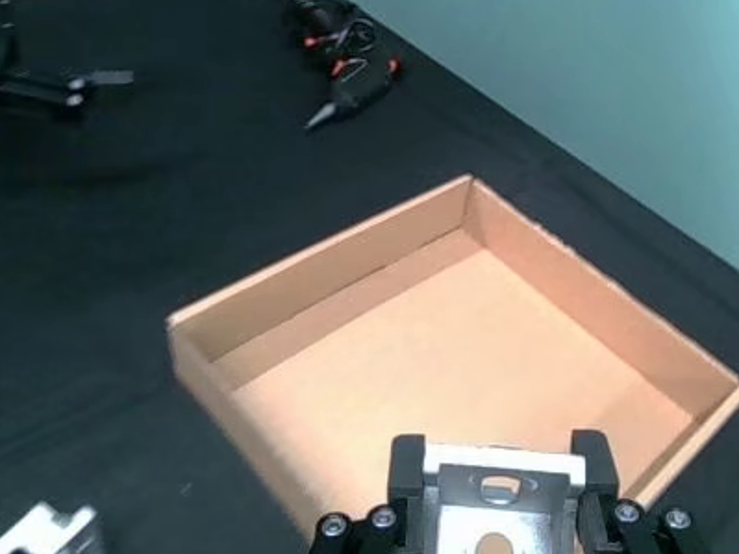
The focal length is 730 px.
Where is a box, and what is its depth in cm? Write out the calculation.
Pixel: (441, 321)
Edge pixels: (264, 479), (637, 300)
Apparent size = √((637 − 264)² + (479 − 300)²) = 414 px
Real size ≈ 21.2 cm
Distance from the camera = focal length × real size ÷ apparent size = 730 × 21.2 ÷ 414 = 37.4 cm
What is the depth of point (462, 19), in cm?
98.8
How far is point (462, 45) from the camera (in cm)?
100.6
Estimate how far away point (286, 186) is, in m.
0.479
